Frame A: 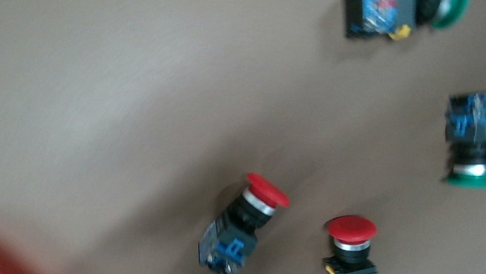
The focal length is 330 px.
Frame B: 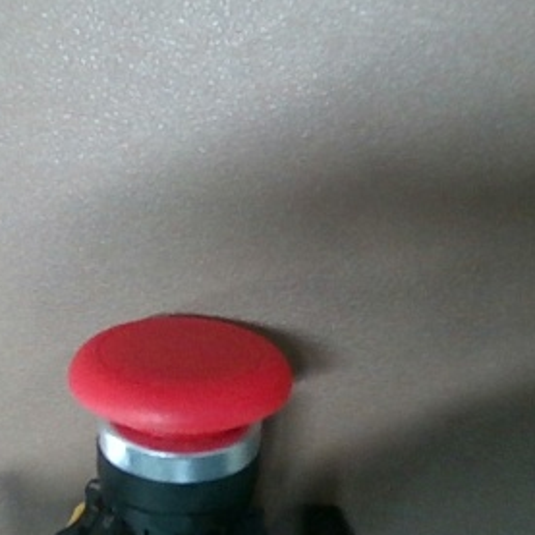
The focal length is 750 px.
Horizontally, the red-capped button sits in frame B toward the left.
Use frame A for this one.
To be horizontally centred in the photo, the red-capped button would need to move left.
